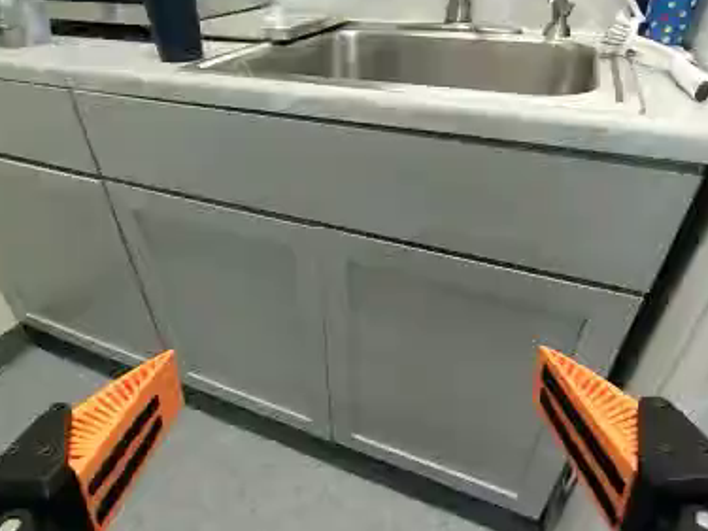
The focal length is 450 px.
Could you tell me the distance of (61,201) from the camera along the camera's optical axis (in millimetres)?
897

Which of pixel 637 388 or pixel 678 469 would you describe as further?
pixel 637 388

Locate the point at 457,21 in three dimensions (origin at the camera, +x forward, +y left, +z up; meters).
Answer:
(0.902, -0.209, 0.491)

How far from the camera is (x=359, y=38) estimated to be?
91.9 cm

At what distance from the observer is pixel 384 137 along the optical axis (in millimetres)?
562

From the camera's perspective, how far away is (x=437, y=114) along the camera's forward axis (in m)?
0.519

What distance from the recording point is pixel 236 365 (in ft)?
3.193

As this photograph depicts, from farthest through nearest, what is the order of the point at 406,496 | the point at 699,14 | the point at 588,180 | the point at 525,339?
the point at 406,496 > the point at 699,14 > the point at 525,339 > the point at 588,180

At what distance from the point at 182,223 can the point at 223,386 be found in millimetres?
420

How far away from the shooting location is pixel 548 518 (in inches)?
33.02

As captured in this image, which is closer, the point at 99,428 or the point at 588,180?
the point at 99,428

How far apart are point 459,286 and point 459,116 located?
0.242 metres

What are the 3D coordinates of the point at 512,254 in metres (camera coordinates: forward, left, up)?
(0.581, -0.204, 0.014)

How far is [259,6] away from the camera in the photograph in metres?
1.073

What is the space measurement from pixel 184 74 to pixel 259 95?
0.148 metres

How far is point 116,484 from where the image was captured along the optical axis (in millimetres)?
136

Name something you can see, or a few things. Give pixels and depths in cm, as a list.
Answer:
- sink (431,65): 88.8 cm
- dark cup (167,0): 67.3 cm
- counter (391,118): 54.2 cm
- grey cabinet doors (452,358): 72.3 cm
- white-handled brush (676,68): 55.8 cm

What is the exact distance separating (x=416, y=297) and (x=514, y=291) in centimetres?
14.8
